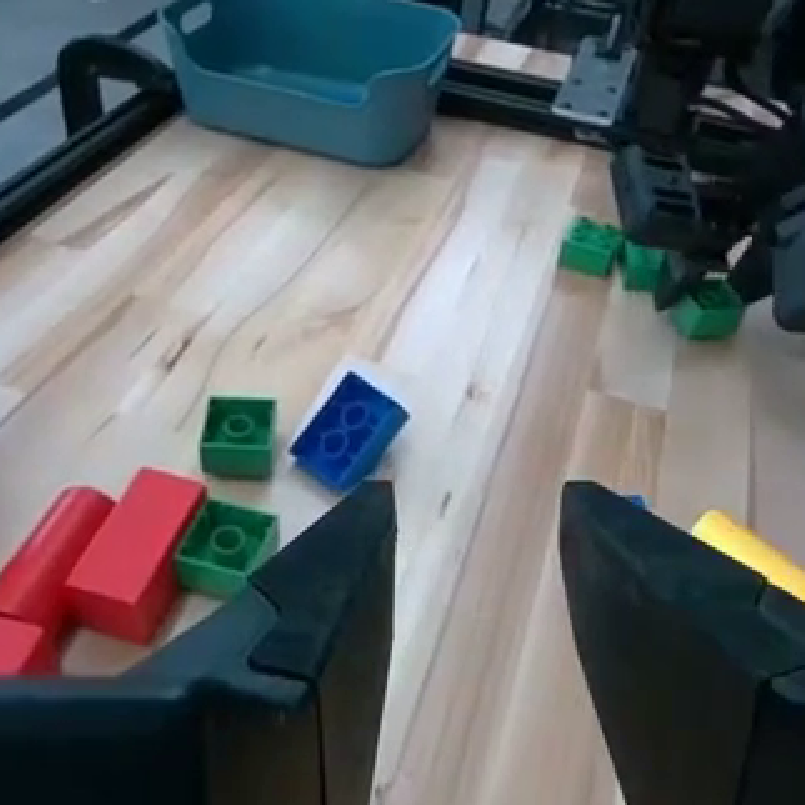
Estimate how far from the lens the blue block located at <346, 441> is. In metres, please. Approximately 0.374 metres.
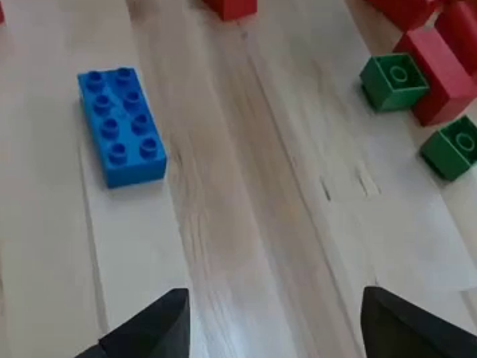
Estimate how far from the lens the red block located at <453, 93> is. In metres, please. Approximately 0.285 metres.
